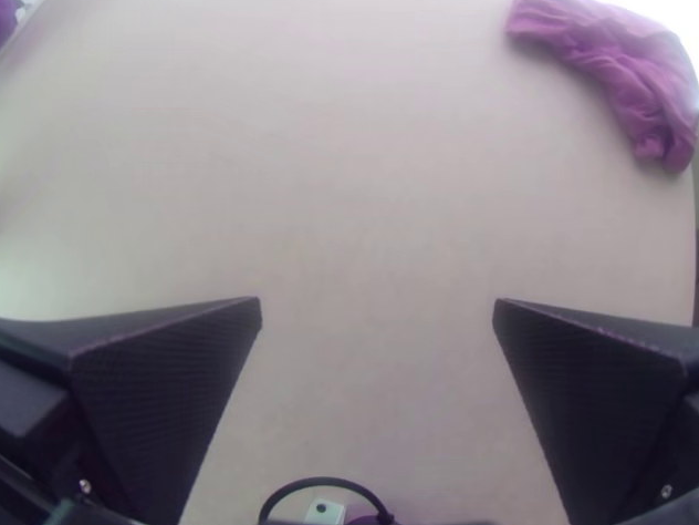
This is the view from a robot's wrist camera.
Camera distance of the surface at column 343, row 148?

~330 mm

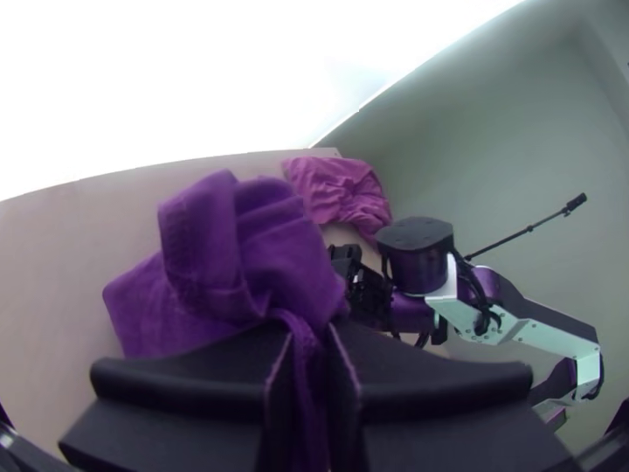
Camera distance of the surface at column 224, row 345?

~67 mm

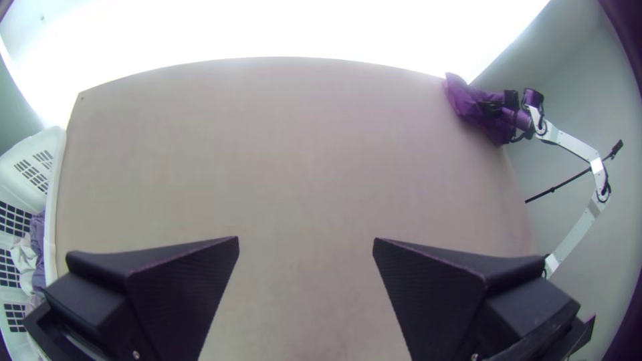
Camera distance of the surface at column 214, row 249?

~83 mm

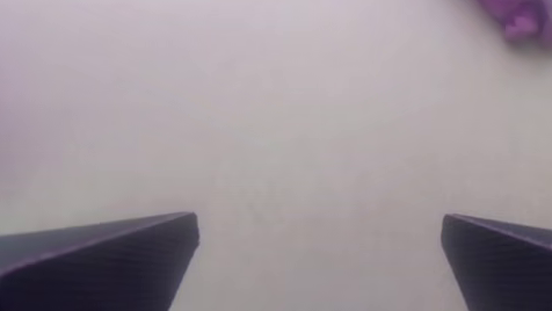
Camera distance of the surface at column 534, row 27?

~307 mm

